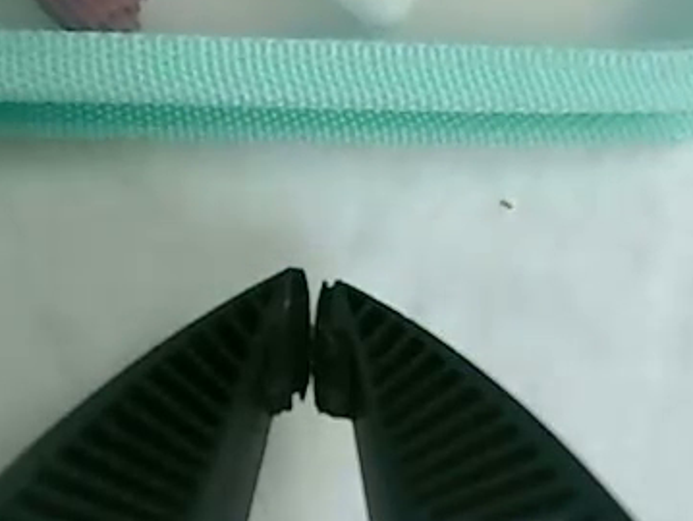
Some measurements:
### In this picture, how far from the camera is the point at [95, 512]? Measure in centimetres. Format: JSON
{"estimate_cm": 9.2}

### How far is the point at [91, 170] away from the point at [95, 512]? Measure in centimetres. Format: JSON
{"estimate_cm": 7.8}

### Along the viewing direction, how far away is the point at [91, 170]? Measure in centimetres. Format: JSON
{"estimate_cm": 15.4}

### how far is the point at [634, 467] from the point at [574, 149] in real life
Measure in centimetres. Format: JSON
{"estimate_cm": 6.0}

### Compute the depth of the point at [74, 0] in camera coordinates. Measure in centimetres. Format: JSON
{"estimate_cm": 14.3}

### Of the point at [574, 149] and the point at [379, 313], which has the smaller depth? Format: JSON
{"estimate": "point at [379, 313]"}

